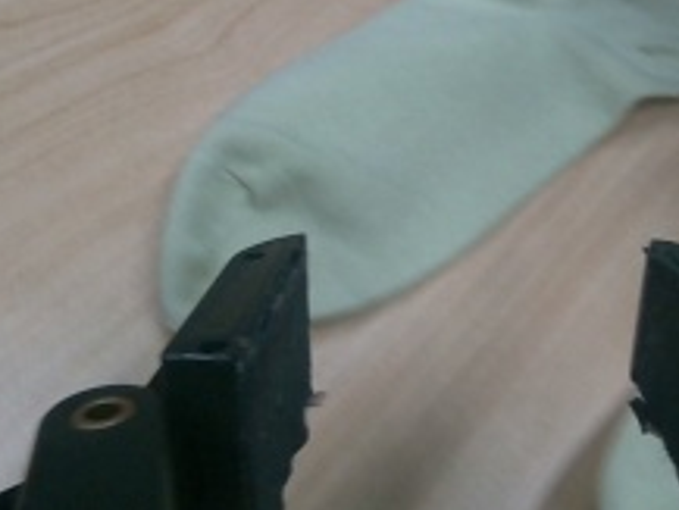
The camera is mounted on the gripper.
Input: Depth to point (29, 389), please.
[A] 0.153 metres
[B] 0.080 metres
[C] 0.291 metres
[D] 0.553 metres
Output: A
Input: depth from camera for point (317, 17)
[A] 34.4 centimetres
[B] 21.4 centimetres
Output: B
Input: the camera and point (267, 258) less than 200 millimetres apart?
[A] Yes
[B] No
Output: A
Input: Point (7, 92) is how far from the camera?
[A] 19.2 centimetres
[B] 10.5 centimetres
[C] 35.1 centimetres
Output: A
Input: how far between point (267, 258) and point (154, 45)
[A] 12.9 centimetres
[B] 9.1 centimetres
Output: A
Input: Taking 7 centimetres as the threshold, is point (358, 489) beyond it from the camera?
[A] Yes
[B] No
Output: A
